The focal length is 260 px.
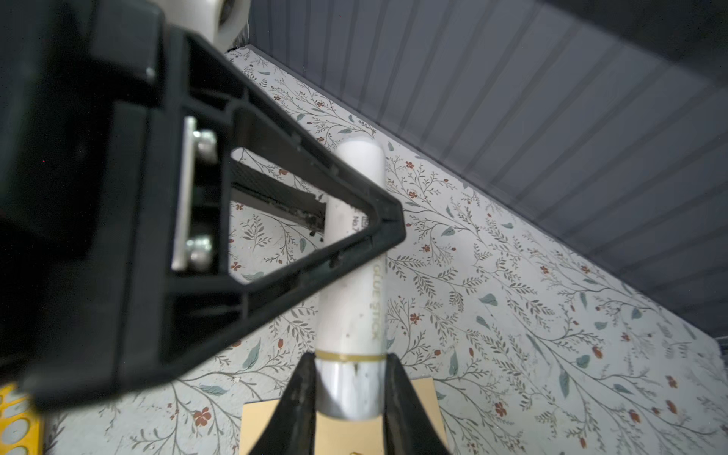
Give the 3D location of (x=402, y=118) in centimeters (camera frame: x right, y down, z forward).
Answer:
(11.4, -21.6, 56.8)

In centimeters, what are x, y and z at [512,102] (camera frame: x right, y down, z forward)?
(27.5, -19.0, 43.3)

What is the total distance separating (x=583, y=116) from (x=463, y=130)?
178mm

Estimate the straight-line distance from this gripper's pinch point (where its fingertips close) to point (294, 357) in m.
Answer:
0.236

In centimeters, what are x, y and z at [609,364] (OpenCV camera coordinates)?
(38.2, 19.7, 37.7)

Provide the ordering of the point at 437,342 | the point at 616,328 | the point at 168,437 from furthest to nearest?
1. the point at 616,328
2. the point at 437,342
3. the point at 168,437

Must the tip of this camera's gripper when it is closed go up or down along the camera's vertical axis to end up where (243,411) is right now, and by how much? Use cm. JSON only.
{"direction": "down", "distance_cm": 13.2}

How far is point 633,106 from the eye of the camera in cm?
35.6

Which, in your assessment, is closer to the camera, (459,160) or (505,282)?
(505,282)

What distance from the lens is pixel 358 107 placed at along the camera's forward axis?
2.024ft

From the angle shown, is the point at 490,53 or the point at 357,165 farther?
the point at 490,53

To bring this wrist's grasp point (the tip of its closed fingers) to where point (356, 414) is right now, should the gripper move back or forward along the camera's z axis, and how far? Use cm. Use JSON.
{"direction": "back", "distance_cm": 1.9}

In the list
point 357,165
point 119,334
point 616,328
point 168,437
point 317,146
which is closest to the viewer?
point 119,334

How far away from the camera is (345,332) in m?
0.081

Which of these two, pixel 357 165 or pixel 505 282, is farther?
pixel 505 282

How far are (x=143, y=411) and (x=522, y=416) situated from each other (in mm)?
421

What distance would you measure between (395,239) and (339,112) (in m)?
0.536

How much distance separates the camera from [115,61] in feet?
0.140

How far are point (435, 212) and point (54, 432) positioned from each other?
1.711 feet

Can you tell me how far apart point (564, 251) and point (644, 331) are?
6.06 inches

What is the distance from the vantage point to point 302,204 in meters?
0.109

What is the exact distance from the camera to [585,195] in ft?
1.483

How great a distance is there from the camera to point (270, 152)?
0.072 m

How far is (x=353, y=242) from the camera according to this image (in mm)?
78

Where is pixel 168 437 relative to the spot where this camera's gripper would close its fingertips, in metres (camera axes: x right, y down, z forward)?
(-0.172, 0.141, 0.147)

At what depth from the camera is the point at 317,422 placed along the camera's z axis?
0.063m

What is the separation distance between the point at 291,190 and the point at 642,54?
490mm
